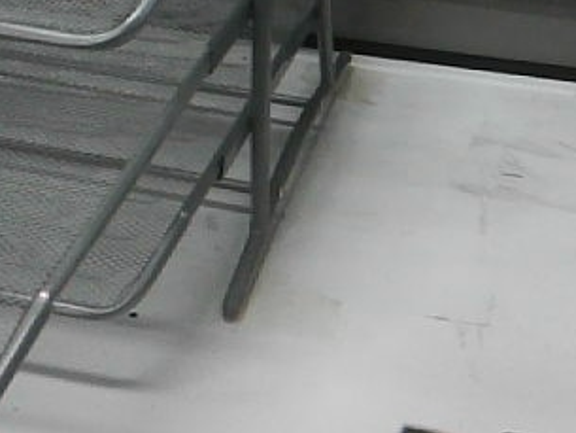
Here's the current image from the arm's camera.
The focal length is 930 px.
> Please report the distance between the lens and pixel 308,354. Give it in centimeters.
45.4 centimeters
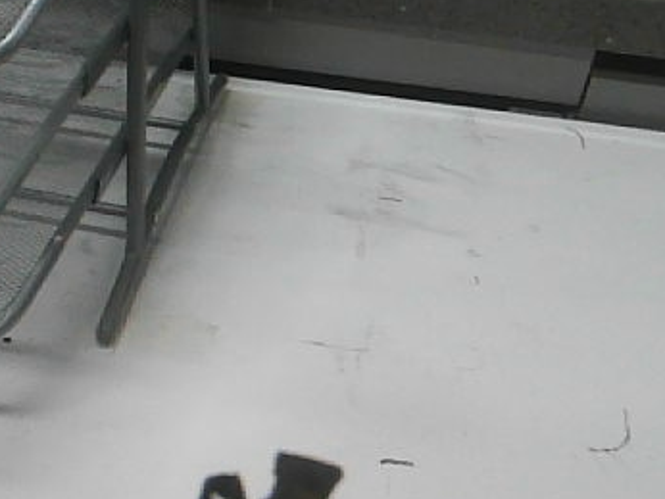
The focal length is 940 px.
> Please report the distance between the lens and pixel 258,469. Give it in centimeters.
41.3 centimeters
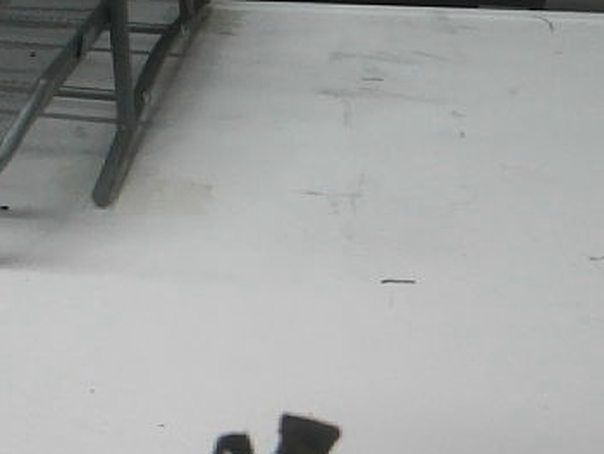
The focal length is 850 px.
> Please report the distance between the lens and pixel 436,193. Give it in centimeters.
44.5 centimeters
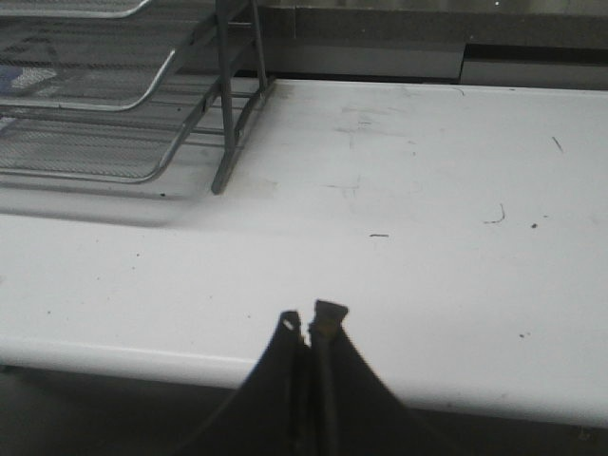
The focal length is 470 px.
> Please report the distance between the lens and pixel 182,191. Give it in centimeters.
43.6 centimeters
